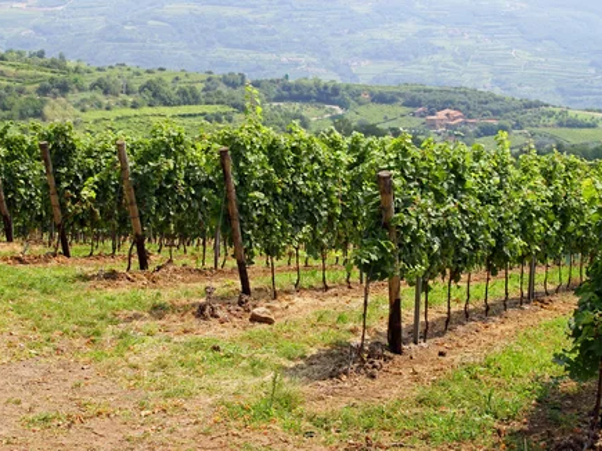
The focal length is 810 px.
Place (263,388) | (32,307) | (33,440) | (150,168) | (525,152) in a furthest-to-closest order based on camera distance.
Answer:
(525,152) > (150,168) > (32,307) > (263,388) > (33,440)

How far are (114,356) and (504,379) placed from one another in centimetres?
657

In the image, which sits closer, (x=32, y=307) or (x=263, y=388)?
(x=263, y=388)

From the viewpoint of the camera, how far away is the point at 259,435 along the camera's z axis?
11.0 meters

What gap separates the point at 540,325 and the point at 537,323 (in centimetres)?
49

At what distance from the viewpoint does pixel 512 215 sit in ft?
58.6

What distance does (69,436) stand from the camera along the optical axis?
34.8 feet

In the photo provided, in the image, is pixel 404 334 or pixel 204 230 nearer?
pixel 404 334

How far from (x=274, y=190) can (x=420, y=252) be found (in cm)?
514

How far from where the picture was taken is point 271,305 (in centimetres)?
1757

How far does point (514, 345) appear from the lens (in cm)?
1574

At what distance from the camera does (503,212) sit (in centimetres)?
1762

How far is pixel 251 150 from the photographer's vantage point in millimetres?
18427

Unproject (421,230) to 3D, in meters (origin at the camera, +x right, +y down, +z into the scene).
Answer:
(2.14, 0.09, 14.35)

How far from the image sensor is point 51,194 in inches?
819

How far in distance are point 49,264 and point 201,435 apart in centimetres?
1066

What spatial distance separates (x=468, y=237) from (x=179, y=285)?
6919mm

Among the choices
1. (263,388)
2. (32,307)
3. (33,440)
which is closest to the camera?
(33,440)

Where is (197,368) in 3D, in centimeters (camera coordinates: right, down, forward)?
(-170, 235, 1336)

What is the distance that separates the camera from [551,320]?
60.3 ft

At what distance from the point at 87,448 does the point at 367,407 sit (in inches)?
161

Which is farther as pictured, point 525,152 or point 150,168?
point 525,152

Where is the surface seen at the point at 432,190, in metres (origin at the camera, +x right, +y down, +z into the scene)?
(2.59, -0.70, 15.94)
